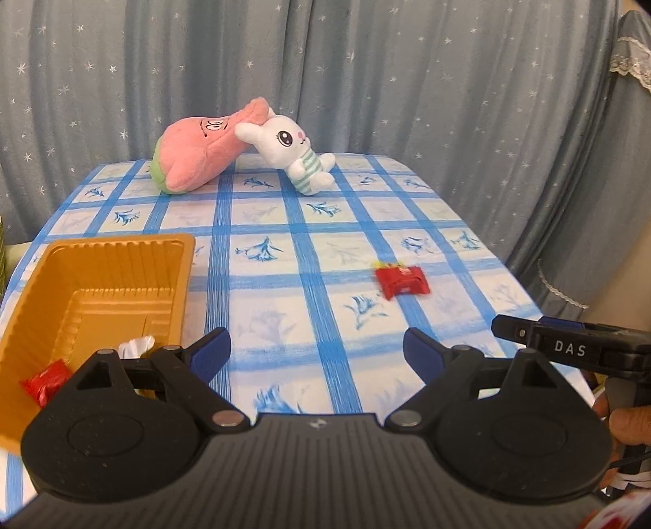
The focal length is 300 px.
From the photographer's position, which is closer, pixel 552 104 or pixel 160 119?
pixel 160 119

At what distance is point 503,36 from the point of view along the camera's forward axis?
2.068 ft

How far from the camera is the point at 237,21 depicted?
1.777 feet

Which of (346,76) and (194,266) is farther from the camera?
(346,76)

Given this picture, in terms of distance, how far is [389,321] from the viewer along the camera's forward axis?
34.8 cm

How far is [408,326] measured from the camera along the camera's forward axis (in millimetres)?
344

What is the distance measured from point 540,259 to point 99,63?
1790 millimetres

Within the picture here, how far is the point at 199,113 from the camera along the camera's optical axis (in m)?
0.686

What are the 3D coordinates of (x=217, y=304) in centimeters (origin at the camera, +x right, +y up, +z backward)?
(-11.5, -5.5, -33.6)

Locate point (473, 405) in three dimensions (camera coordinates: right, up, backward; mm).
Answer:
(37, -35, -59)

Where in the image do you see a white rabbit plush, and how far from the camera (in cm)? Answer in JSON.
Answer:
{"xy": [293, 155], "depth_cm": 48.6}

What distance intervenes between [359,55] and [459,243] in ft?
1.614

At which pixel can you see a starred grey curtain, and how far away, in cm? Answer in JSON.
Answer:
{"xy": [407, 81], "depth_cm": 70.5}

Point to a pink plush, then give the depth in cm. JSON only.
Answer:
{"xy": [199, 151], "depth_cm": 45.5}

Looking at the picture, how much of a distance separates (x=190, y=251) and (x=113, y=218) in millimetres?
256

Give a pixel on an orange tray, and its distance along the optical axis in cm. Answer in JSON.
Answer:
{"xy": [102, 281], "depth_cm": 31.4}

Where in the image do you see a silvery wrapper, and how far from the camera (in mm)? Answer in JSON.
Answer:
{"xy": [136, 346], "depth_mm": 252}

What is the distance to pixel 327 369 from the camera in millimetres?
291

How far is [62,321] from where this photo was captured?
26.7cm

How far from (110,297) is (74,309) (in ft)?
0.185

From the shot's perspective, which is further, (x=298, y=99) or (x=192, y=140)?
(x=298, y=99)

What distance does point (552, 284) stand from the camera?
1038 mm
